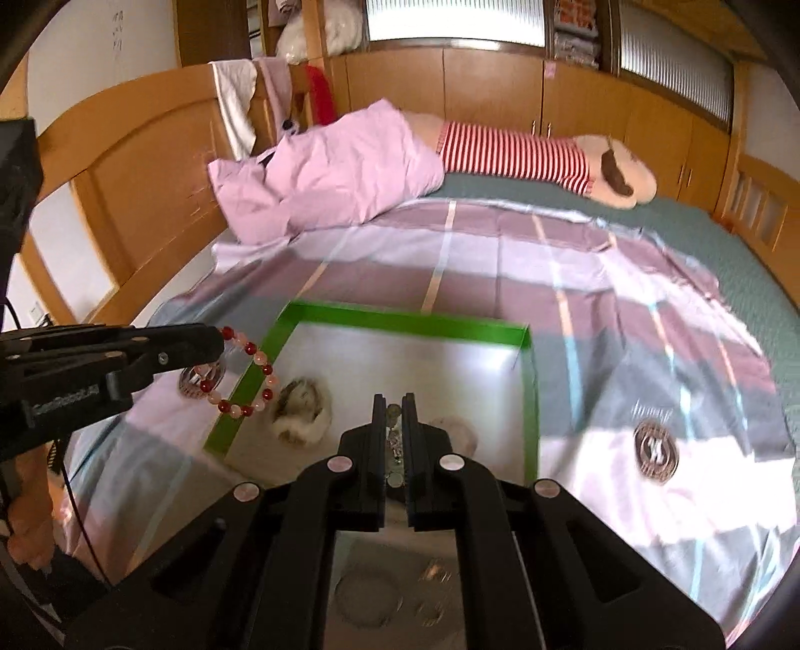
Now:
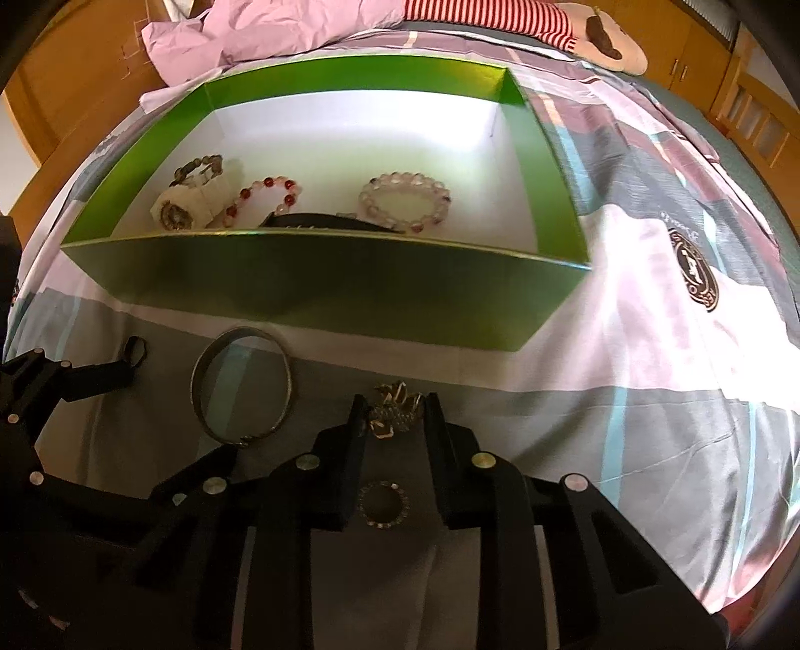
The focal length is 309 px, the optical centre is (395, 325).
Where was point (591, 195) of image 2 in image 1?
[579, 415]
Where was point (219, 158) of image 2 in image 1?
[314, 384]
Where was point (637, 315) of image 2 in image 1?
[594, 505]
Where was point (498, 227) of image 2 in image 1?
[505, 460]
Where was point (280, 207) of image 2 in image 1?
hidden
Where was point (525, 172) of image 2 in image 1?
[524, 435]
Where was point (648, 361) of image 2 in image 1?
hidden
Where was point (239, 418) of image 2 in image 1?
[346, 569]
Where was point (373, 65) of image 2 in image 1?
[430, 320]
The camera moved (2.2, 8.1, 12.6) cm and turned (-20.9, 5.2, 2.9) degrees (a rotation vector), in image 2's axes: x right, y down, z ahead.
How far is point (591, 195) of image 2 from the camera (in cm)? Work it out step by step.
Match in image 1: (579, 415)
Lens distortion: too large to triangulate
Depth ≈ 19.3 cm
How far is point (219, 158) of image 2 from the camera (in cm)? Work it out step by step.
Match in image 1: (314, 384)
Lens distortion: too large to triangulate
Depth ≈ 18.4 cm
